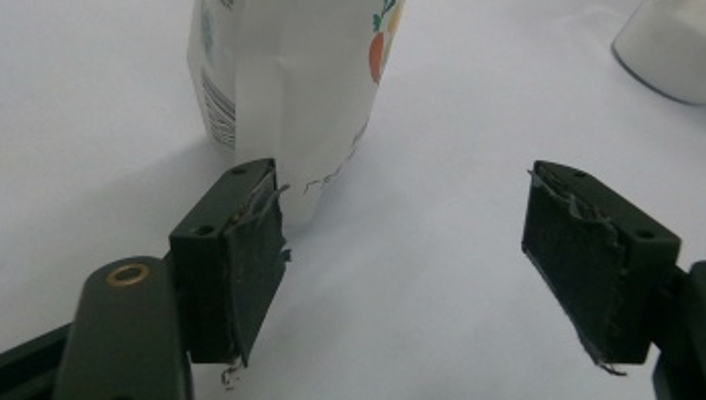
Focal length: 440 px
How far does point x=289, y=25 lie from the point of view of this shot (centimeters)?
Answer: 9.6
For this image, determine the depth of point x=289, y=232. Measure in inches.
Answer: 5.7
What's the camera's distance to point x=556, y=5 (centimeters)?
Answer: 33.3
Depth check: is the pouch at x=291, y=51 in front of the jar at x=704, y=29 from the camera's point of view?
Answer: Yep
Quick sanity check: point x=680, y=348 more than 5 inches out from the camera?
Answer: Nope
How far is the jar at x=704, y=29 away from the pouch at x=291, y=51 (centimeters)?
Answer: 27.6
